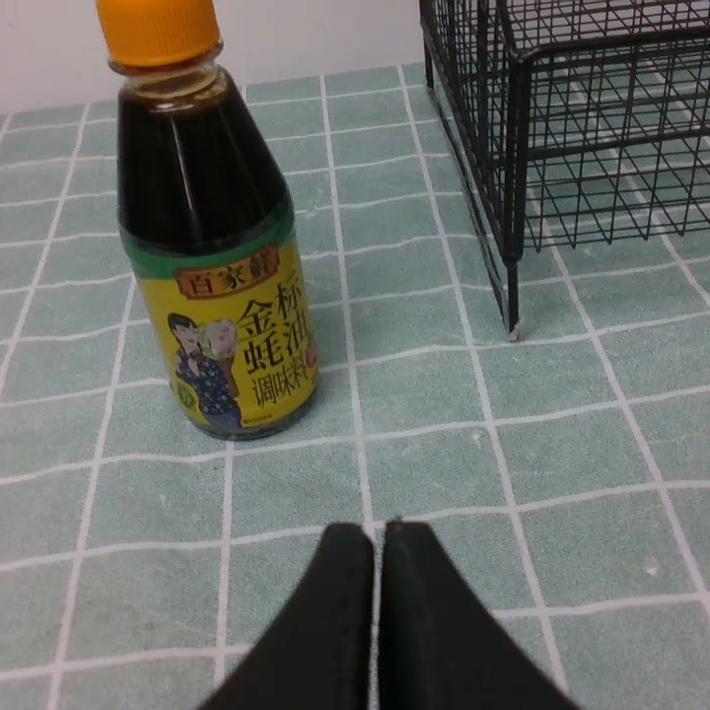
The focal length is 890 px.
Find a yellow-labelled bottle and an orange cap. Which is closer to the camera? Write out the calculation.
Yellow-labelled bottle: pixel (201, 188), depth ≈ 25.6 cm
Orange cap: pixel (158, 31), depth ≈ 23.1 cm
Comparison: 23.1 < 25.6
Answer: orange cap
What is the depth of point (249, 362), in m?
0.30
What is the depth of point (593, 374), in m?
0.33
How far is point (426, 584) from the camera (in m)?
0.10
